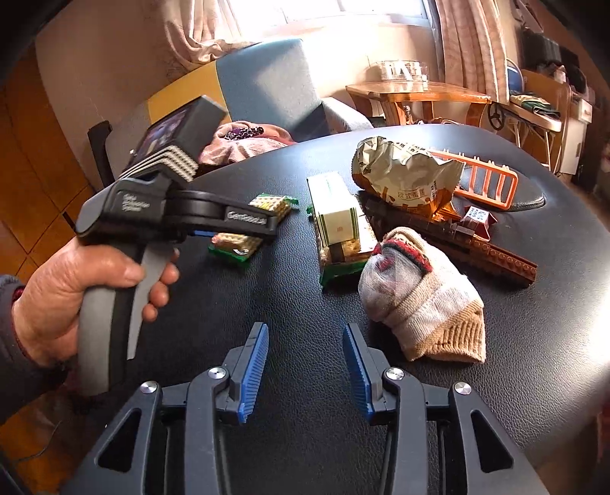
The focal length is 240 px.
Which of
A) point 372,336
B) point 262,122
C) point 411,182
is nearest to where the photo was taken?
point 372,336

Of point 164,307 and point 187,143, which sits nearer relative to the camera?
point 187,143

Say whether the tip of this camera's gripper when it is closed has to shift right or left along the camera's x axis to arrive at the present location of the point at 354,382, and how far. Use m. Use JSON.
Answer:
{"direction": "right", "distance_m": 0.020}

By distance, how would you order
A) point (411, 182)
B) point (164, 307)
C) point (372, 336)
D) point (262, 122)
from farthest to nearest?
point (262, 122) > point (164, 307) > point (411, 182) > point (372, 336)

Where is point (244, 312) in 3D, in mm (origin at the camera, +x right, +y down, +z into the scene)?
(-50, 38, 190)

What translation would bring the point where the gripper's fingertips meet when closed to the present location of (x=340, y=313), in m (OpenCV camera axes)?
(0.025, -0.003, 0.038)

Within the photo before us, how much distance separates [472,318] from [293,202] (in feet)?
0.738

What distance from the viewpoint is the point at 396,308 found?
0.391 ft

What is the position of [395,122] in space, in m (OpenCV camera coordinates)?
(0.329, -0.525, 0.684)

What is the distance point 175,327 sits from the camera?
19.6cm

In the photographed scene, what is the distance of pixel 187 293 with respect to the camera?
224mm

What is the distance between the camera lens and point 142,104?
2.375ft

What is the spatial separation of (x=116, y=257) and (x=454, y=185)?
0.793 ft

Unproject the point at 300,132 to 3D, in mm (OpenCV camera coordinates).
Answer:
(-16, -560, 864)

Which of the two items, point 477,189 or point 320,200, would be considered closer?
point 320,200

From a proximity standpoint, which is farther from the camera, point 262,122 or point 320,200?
point 262,122

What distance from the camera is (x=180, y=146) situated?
0.115 meters

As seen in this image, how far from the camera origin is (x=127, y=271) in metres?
0.107

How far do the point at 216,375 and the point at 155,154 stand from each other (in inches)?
5.23

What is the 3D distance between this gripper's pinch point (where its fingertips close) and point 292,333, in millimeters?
39

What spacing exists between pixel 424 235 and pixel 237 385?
0.581 ft

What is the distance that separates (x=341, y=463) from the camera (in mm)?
98

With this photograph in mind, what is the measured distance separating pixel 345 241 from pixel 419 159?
93 millimetres

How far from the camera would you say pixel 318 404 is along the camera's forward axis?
4.99 inches

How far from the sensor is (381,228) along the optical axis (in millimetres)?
199

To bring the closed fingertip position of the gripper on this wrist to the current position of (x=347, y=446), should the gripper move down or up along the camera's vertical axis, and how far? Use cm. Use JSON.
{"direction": "down", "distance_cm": 6.6}

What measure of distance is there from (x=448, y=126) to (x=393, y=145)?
37.1 centimetres
